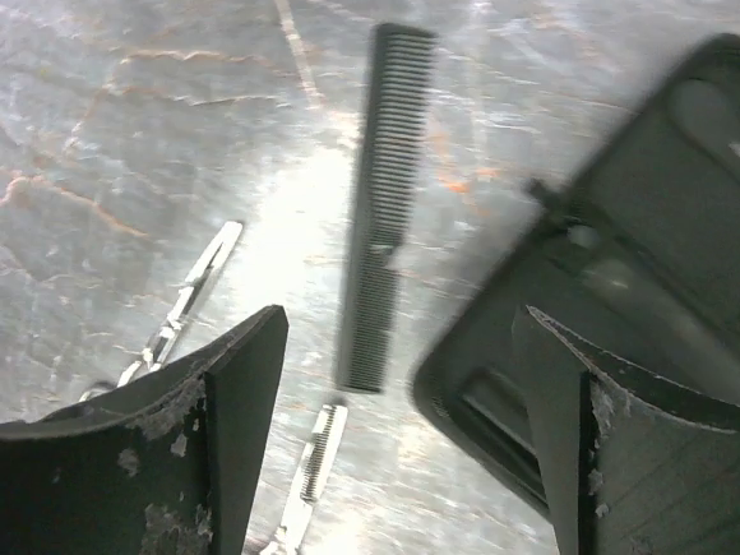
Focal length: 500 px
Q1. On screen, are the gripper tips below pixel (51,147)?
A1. yes

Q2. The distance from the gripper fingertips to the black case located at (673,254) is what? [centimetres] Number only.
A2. 14.6

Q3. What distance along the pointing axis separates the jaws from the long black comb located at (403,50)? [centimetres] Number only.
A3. 14.2

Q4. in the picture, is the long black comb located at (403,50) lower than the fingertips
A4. no

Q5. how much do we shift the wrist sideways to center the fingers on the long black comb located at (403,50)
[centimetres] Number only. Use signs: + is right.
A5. 0.2

